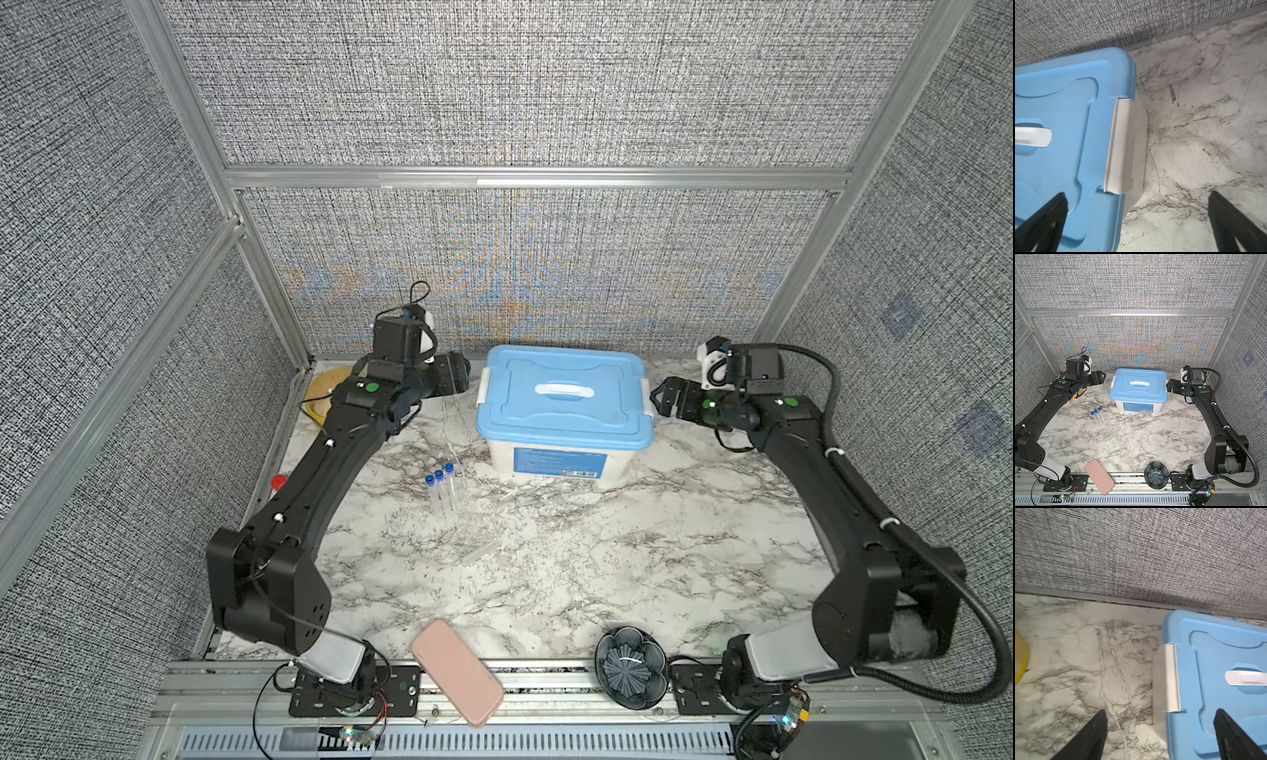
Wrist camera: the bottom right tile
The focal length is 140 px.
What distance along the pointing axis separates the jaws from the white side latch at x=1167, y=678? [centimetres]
9.8 cm
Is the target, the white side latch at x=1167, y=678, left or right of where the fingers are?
right
